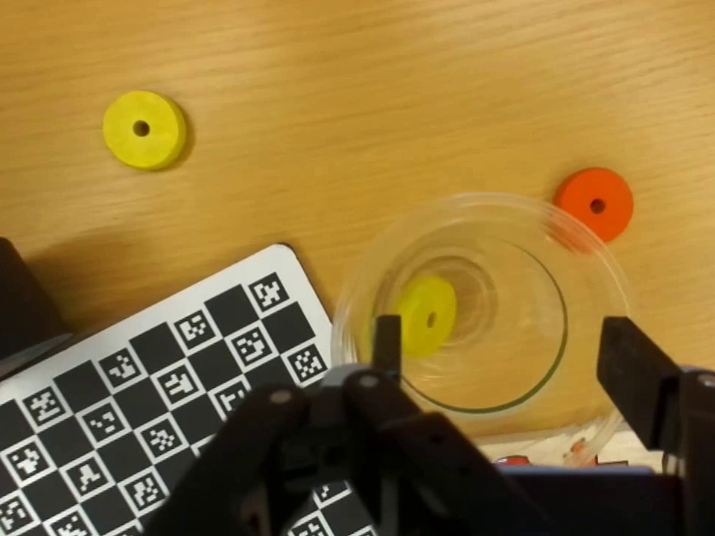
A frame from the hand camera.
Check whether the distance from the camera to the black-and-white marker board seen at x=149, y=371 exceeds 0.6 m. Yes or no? No
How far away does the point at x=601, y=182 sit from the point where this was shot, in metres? 0.252 m
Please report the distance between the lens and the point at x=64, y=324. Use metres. 0.259 m
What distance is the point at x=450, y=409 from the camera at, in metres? 0.271 m
